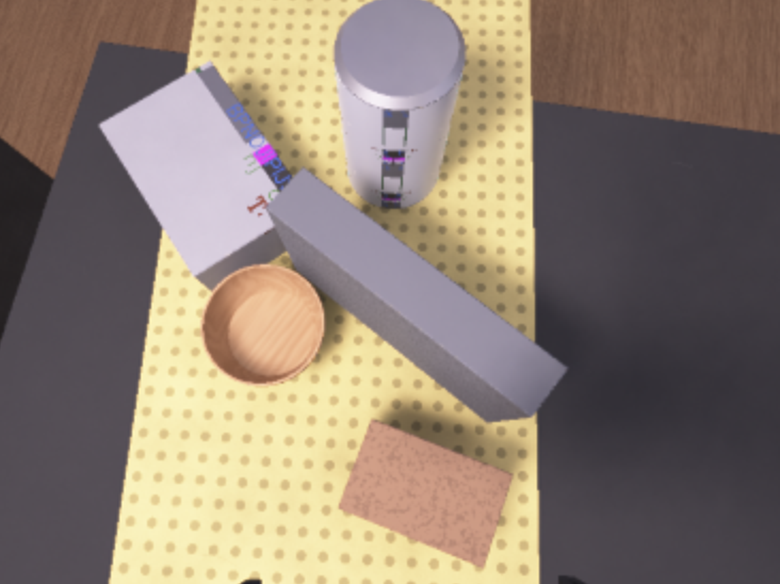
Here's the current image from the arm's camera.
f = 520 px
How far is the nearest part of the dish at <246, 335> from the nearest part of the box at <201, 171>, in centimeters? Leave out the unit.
0.6
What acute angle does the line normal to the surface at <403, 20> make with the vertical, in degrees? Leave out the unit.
0
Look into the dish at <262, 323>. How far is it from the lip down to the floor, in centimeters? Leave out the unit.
2.8
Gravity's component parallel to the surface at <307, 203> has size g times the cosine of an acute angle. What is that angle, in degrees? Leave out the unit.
90
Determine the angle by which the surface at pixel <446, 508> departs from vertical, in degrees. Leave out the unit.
90
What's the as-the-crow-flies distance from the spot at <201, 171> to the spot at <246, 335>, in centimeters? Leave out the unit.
10.8
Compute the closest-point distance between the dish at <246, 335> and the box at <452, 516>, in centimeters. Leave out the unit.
5.0
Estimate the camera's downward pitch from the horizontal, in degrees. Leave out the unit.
74
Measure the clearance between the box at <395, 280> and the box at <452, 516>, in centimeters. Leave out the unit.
2.5
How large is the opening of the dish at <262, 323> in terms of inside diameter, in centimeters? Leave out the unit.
7.3
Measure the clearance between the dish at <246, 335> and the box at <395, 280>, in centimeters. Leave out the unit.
0.6
